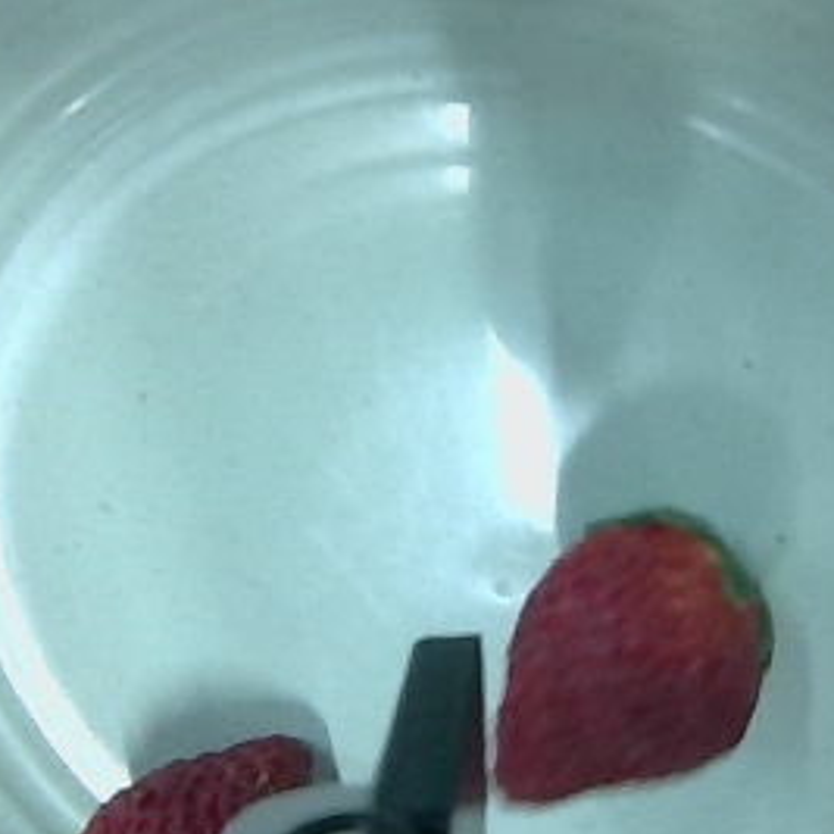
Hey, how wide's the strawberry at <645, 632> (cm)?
3.5 cm.
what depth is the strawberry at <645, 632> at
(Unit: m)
0.177 m.
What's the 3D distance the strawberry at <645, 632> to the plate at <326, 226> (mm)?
63 mm.
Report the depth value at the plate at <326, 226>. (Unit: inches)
7.1 in.
